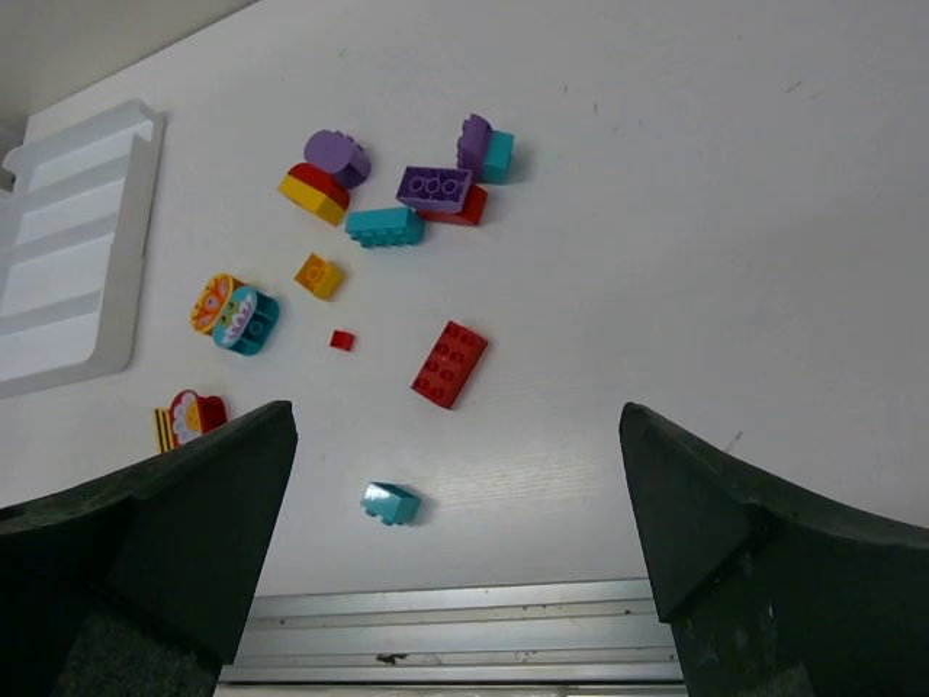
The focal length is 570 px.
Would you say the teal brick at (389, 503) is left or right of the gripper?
left
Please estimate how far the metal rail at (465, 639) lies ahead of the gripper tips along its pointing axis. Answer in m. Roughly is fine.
0.02m
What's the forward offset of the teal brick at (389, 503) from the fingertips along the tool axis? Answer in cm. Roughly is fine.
10cm
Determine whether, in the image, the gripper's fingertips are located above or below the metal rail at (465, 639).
above
